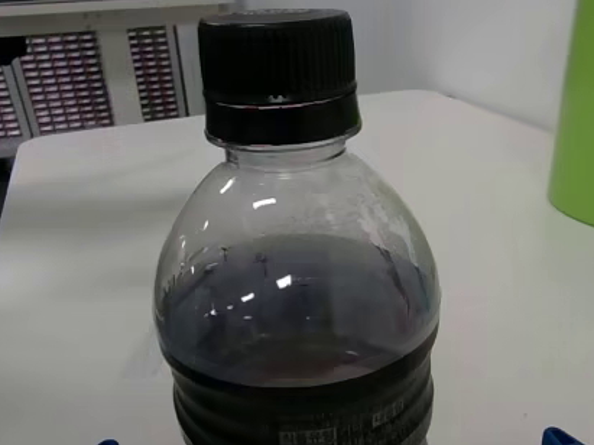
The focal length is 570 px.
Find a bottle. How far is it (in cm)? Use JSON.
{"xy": [297, 322], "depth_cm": 11.1}
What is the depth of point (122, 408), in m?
0.282
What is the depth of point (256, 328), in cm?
11.1
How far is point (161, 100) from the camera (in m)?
3.097
